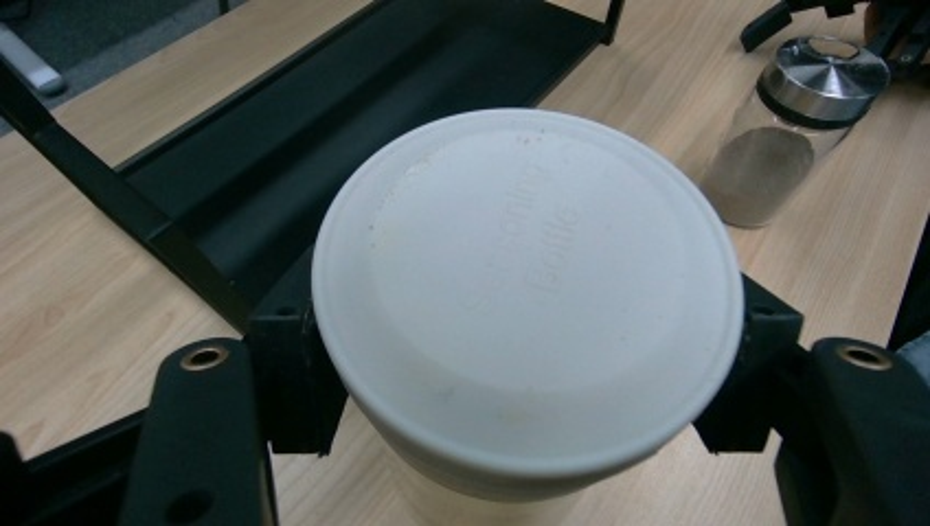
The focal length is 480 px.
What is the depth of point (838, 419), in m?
0.060
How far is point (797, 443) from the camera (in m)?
0.072
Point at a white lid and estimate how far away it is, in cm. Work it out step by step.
Position in the image: (527, 296)
Edges: (347, 385), (710, 204)
Apparent size = √((710 - 347)² + (385 - 204)²) = 406 px
True size ≈ 6.9 cm
Distance = focal length × true size / apparent size = 480 × 6.9 / 406 = 8.2 cm
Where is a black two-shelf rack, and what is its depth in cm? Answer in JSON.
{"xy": [297, 154], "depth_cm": 36.3}
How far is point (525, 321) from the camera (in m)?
0.073
